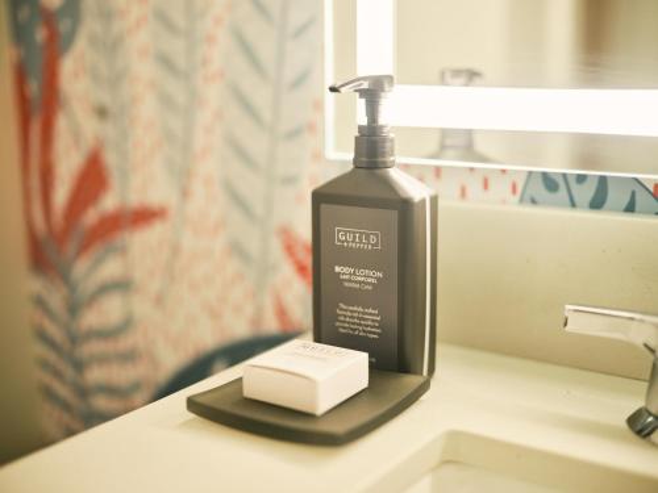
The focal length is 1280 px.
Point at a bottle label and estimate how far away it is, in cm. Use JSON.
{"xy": [359, 280], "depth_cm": 84.9}
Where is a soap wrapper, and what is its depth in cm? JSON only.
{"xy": [305, 376], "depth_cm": 77.1}
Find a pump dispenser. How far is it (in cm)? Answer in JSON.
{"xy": [375, 249], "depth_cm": 83.9}
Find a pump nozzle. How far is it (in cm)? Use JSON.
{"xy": [374, 128], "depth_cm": 83.6}
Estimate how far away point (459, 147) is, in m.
0.94
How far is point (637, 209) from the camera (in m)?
0.88
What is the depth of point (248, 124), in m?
1.07
